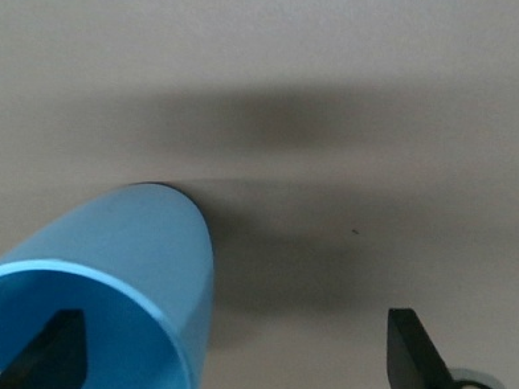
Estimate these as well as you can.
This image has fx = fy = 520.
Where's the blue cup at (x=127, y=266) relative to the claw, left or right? Left.
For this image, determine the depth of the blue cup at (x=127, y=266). I'd estimate 0.152 meters.
